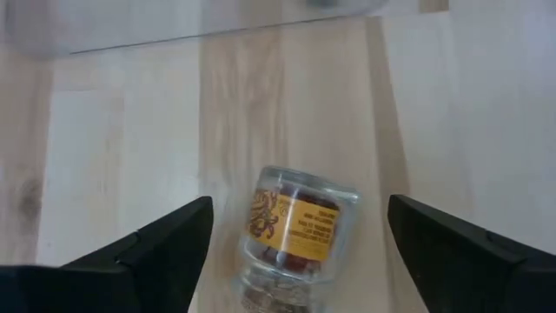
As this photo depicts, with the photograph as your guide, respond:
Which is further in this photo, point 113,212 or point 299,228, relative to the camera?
point 113,212

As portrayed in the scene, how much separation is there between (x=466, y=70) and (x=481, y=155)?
4.4cm

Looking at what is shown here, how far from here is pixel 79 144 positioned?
0.156 metres

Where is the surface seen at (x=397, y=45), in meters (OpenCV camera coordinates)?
(0.063, -0.060, 0.149)

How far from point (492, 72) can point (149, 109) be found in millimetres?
182

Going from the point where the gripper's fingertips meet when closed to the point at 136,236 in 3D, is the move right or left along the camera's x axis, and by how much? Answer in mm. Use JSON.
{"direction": "left", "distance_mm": 46}

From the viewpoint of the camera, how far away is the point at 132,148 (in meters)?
0.153

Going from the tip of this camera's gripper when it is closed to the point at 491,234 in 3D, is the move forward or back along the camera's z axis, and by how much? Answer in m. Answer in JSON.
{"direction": "back", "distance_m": 0.036}

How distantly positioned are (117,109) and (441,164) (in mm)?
174

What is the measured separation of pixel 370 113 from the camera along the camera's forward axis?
5.68 inches

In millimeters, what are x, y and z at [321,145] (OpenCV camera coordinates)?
(21, -7, 144)

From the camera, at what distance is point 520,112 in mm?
138

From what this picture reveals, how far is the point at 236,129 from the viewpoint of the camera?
0.489ft

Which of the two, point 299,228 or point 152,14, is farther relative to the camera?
point 152,14

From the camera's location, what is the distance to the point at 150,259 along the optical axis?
0.063m

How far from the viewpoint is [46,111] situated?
16.1 centimetres

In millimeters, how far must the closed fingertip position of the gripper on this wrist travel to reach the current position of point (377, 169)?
51

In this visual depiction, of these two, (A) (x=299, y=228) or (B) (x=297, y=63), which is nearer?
(A) (x=299, y=228)

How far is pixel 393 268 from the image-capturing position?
0.132 meters

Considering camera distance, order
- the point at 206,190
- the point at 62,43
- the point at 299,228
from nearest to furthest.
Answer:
the point at 299,228, the point at 206,190, the point at 62,43

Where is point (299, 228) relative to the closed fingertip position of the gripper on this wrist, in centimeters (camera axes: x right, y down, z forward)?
(-0.2, 0.9, 0.5)

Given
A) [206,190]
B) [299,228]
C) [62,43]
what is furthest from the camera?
[62,43]

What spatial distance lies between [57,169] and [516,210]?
237mm

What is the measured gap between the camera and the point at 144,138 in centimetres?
15.3

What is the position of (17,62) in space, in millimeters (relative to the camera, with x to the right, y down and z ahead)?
(-157, -58, 167)

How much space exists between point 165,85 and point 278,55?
2.57 inches

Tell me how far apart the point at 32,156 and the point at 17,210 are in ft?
0.101
